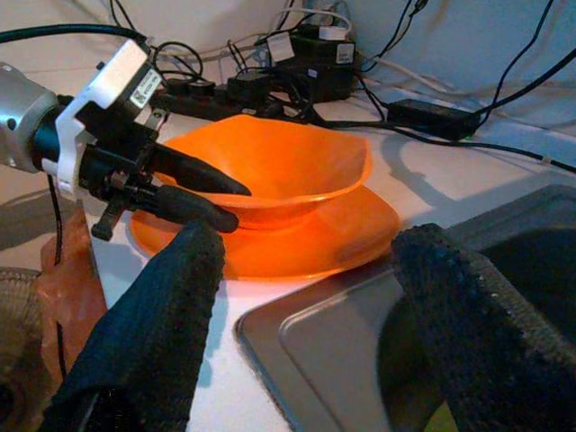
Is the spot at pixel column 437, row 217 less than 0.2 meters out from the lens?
no
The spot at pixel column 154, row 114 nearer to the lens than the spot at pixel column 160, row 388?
no
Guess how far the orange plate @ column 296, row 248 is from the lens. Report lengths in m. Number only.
0.293
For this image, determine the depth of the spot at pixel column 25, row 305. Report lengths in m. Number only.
0.749
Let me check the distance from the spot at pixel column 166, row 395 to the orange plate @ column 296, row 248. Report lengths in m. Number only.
0.231
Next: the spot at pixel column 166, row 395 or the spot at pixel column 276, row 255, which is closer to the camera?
spot at pixel column 166, row 395
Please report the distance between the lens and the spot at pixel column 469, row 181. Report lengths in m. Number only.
0.419
